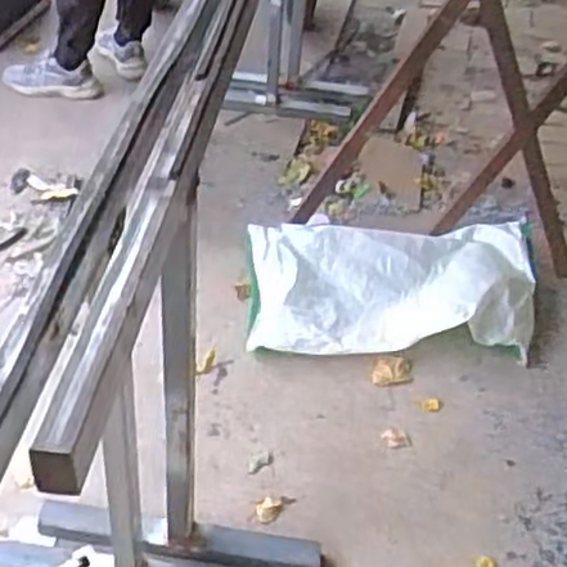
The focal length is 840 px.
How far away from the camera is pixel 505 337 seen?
6.176 ft

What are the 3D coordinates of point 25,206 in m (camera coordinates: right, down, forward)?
(-0.673, -0.201, 2.186)

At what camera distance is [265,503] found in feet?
5.219

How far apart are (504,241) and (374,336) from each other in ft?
1.586

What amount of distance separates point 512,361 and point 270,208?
79.9 cm

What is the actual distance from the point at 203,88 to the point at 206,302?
93.4 cm

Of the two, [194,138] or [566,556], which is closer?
[194,138]

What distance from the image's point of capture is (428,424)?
5.682ft

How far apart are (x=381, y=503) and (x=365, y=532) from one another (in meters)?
0.074

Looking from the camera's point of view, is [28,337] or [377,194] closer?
[28,337]

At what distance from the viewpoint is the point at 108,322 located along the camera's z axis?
2.460 feet

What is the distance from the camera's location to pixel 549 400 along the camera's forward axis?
1789 millimetres

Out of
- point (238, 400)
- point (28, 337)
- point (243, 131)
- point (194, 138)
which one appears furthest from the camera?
point (243, 131)

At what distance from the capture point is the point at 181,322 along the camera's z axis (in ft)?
3.791

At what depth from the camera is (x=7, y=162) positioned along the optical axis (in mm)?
2347

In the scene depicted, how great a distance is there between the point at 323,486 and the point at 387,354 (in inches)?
13.39

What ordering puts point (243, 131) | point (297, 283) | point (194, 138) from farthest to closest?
point (243, 131) → point (297, 283) → point (194, 138)

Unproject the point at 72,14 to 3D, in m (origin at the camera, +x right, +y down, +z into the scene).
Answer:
(-0.634, -0.808, 2.505)

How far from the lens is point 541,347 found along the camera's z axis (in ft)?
6.214

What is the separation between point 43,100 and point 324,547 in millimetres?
1714

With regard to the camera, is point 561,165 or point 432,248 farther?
point 561,165

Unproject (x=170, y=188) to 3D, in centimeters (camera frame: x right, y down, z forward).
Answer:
(-12.1, -10.2, 89.8)

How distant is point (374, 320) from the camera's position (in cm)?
183.2
